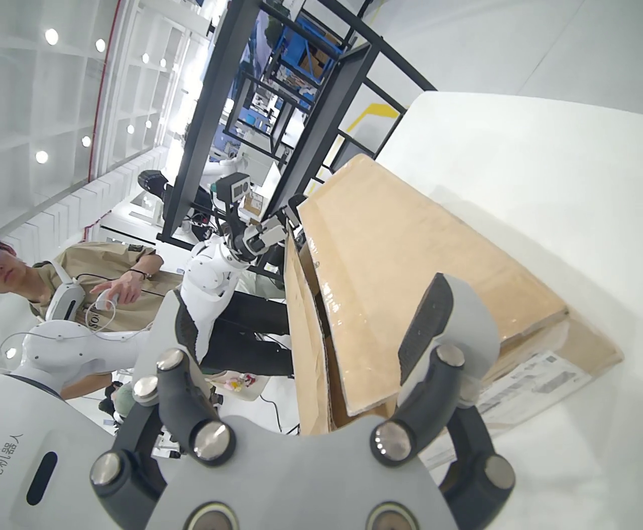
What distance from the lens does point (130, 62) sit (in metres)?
3.624

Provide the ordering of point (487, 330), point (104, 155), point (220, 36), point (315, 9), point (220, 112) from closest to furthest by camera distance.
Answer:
point (487, 330) < point (220, 36) < point (220, 112) < point (315, 9) < point (104, 155)

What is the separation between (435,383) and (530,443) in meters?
0.249

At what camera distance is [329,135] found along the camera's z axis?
0.704 meters

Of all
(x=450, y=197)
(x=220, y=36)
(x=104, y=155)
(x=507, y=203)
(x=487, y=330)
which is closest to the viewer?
(x=487, y=330)

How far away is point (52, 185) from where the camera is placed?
10.806ft

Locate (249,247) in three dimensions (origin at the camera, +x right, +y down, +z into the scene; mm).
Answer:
(-120, -30, 439)

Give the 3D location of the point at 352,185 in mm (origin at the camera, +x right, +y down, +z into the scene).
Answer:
(47, -101, 312)

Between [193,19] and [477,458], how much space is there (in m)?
5.577

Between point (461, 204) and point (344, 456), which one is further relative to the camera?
point (461, 204)

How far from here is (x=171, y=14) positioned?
3375mm

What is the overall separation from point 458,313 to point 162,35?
19.625 feet

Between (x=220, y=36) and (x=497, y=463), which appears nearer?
(x=497, y=463)

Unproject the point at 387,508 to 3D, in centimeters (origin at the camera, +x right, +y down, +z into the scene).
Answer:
(1.4, 4.7, 4.5)

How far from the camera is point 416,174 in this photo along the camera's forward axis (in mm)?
466

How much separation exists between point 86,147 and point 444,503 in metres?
5.594

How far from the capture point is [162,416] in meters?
0.067

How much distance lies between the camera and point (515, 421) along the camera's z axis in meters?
0.206

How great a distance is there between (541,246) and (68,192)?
543.9 centimetres

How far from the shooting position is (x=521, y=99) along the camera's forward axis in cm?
31.1

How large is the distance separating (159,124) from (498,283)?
5985mm

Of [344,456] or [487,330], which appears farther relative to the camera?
[487,330]

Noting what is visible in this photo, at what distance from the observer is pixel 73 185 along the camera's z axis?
368.9 cm
